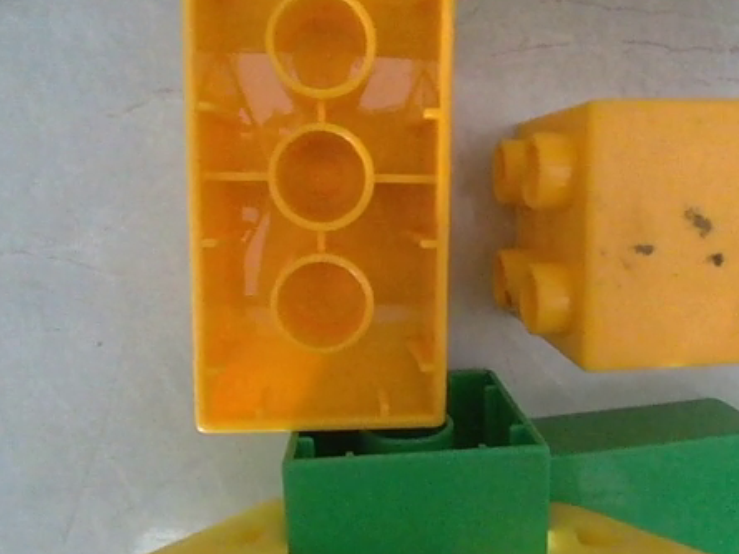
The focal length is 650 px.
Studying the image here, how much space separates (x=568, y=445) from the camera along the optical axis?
3.83 inches

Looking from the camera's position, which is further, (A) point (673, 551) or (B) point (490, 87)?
(B) point (490, 87)

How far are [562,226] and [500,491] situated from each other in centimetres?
3.3

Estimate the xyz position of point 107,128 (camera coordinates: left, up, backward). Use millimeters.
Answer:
(38, 22, -99)

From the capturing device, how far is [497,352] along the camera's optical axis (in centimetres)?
10.6

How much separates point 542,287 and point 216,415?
0.143ft

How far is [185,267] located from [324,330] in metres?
0.03

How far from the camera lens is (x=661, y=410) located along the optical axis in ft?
0.35

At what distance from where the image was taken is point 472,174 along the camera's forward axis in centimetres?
10.2

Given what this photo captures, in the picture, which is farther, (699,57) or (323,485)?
(699,57)

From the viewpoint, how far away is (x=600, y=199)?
0.237 ft

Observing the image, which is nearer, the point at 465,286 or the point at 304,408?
the point at 304,408

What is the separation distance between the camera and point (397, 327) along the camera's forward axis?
8.4 cm

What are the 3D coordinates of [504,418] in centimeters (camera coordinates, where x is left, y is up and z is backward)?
(-1.9, -2.0, -9.0)

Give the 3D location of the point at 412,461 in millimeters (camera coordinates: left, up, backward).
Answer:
(-5, -22, -76)

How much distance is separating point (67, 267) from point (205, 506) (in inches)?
1.73

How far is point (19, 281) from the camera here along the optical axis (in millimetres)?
102

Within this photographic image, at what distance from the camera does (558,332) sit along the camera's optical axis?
0.08m

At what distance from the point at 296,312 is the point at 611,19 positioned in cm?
6.7

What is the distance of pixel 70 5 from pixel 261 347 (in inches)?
2.25

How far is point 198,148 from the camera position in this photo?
79mm
